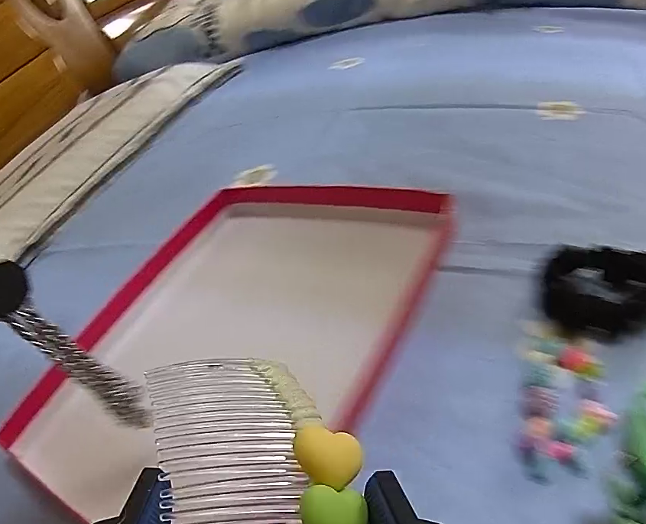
In terms of distance from the camera, does the surface at (3,31) exceed the surface at (403,94)?
=> Yes
nearer the camera? the surface at (293,37) or the surface at (359,64)
=> The surface at (359,64)
Any idea how far the surface at (293,37) is from the surface at (403,94) (millimeters)?
=> 445 millimeters
Tell me how far into the scene the surface at (319,480) sits, measured from the camera. (Unit: millimeters)
=> 107 millimeters
